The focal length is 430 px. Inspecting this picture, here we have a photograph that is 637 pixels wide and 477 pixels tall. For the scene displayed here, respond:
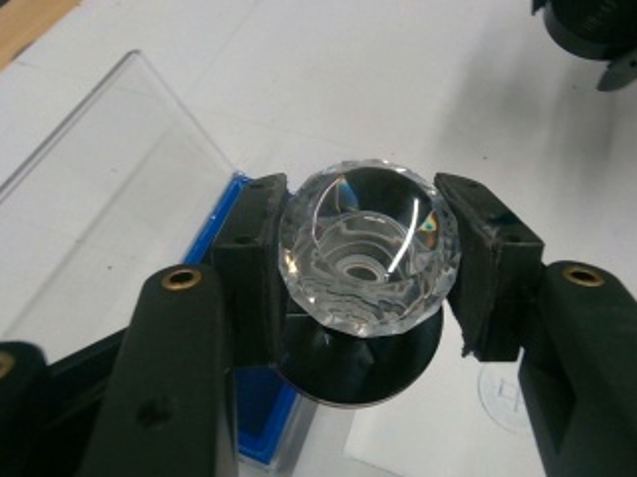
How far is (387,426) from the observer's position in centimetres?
19.6

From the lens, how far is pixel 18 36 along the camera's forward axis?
1.255 feet

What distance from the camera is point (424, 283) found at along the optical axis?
90mm

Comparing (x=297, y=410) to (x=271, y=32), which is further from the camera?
(x=271, y=32)

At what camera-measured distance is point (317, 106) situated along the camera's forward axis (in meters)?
0.304

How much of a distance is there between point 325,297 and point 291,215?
0.020 meters

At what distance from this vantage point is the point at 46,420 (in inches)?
2.51

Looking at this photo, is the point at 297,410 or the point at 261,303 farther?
the point at 297,410

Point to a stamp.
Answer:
[369, 261]

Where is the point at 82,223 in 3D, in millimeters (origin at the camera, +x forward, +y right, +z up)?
(251, -134, 8)

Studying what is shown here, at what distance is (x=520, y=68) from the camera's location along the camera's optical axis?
309 millimetres

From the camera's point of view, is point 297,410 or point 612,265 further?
point 612,265

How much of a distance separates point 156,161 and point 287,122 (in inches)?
3.56

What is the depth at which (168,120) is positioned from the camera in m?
0.230

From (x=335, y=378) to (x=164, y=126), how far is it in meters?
0.176

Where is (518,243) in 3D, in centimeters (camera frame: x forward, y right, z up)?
(7.6, 3.6, -0.1)

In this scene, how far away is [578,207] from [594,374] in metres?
0.226

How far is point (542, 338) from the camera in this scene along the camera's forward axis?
0.246 feet
